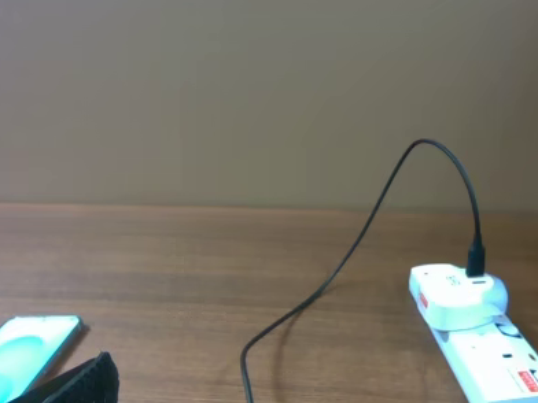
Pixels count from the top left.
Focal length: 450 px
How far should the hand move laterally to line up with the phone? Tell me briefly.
Close to 256mm left.
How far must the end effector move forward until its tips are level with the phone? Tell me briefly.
202mm in the pointing direction.
